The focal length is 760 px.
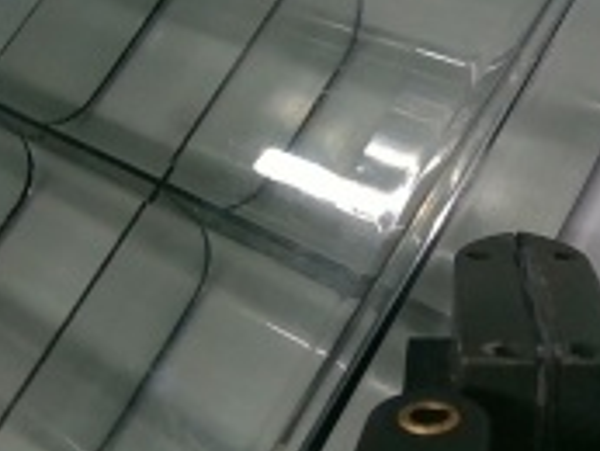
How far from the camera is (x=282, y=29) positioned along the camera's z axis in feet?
0.679

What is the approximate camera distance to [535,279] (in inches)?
3.59

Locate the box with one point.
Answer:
(102, 150)

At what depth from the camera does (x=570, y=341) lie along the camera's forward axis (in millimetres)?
76

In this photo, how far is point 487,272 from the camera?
0.311 ft

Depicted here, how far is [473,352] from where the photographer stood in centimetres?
7.7

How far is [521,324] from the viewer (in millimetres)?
81

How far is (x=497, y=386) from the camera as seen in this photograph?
75 mm

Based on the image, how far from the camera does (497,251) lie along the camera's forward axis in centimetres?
10.4
